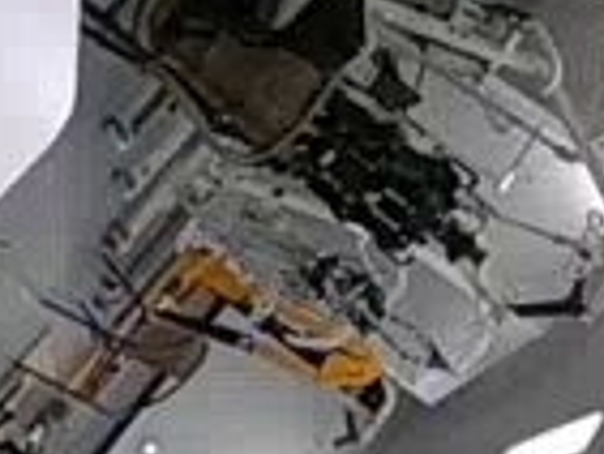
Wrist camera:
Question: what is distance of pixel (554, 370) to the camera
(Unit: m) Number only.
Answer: 6.83

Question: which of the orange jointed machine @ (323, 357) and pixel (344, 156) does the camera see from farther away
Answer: orange jointed machine @ (323, 357)

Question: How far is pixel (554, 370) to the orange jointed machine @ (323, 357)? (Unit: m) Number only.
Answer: 1.66

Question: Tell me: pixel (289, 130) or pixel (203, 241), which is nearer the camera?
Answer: pixel (289, 130)

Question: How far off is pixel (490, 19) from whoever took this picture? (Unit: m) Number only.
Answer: 3.46

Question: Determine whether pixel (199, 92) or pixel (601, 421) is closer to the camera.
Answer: pixel (199, 92)

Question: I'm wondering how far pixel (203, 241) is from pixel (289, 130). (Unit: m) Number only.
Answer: 3.70

